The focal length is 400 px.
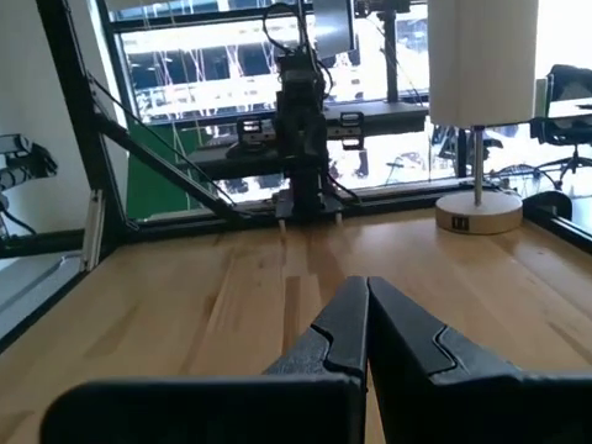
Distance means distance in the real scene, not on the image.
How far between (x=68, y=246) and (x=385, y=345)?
32.93 inches

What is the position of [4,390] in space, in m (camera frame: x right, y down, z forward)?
(-0.282, 0.164, 0.413)

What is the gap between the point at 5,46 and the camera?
8.785 ft

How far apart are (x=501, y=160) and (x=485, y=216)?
10.058 ft

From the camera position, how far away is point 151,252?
723 mm

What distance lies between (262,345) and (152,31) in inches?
137.18

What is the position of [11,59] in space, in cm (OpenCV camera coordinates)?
(-179.7, -103.0, 271.1)

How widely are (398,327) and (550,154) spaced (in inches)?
174.55

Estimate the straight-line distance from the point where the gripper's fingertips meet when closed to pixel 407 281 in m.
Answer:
0.42

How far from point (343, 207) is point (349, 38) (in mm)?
578

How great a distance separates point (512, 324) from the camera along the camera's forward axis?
39.1 cm

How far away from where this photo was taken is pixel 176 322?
0.49 metres

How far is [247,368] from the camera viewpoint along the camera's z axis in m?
0.39

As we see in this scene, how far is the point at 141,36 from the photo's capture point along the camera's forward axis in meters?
3.31

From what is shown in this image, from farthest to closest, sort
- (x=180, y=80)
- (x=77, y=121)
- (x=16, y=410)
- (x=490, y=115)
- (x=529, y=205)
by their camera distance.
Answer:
(x=180, y=80) > (x=77, y=121) > (x=529, y=205) > (x=490, y=115) > (x=16, y=410)

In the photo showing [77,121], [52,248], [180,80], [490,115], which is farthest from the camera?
[180,80]

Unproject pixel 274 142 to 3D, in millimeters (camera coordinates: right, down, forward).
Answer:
(-30, -118, 605)

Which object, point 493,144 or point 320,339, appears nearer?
point 320,339

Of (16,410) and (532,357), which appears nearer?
(532,357)

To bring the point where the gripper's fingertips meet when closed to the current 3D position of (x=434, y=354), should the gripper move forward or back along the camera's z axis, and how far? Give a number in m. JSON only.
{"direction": "back", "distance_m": 0.045}

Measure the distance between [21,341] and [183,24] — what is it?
129.95 inches

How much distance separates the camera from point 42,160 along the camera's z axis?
98.1 cm

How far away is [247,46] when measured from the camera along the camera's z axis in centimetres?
330.0

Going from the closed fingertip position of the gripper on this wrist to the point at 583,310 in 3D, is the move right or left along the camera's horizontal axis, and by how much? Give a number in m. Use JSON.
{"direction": "right", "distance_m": 0.285}

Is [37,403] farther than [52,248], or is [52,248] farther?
[52,248]

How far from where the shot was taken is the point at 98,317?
0.52m

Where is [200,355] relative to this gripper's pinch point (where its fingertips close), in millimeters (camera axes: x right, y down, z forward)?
(-117, 119, 314)
